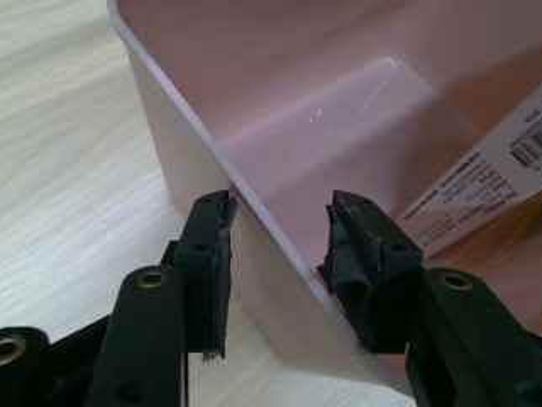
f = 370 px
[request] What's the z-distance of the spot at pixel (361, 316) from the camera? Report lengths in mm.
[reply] 76 millimeters.
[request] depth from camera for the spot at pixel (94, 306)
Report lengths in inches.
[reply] 8 inches.
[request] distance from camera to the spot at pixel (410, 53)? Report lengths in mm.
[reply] 281 millimeters.
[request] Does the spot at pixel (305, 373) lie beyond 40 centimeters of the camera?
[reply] No.
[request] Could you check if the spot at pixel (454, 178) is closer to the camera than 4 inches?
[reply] No.
